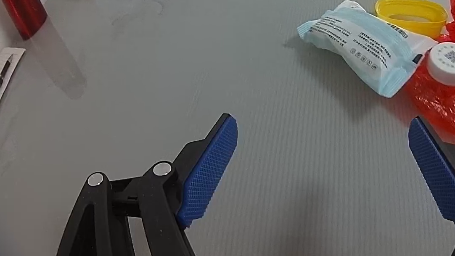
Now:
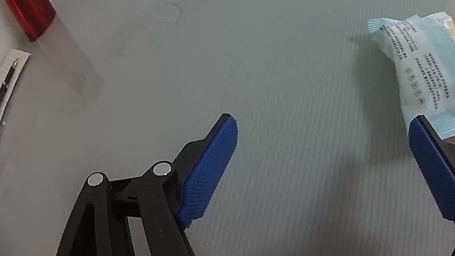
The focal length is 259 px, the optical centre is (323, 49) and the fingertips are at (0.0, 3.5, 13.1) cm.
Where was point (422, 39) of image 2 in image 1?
[350, 25]
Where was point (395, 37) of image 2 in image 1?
[328, 32]
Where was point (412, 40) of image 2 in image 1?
[343, 28]
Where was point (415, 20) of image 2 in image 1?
[335, 13]
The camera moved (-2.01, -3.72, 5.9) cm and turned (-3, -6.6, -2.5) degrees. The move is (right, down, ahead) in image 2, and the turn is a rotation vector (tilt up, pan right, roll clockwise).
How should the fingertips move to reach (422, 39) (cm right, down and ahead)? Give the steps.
Same point in image 1: (350, 25)
Lens distortion: too large to triangulate
Depth by eye ≈ 16.0 cm
Right of the camera ≈ 6.5 cm
Down from the camera ≈ -0.6 cm
Offset = (right, down, depth) − fingertips = (6.5, -0.6, 16.0) − (0.0, 3.5, 13.1) = (6.5, -4.1, 2.9) cm
Is that point where the fingertips would close? no
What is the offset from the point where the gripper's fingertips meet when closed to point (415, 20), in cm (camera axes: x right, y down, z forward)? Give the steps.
Same point in image 1: (335, 13)
Lens distortion: too large to triangulate
Depth by eye ≈ 17.9 cm
Right of the camera ≈ 6.7 cm
Down from the camera ≈ -2.1 cm
Offset = (right, down, depth) − fingertips = (6.7, -2.1, 17.9) − (0.0, 3.5, 13.1) = (6.7, -5.6, 4.8) cm
Is that point where the fingertips would close? no
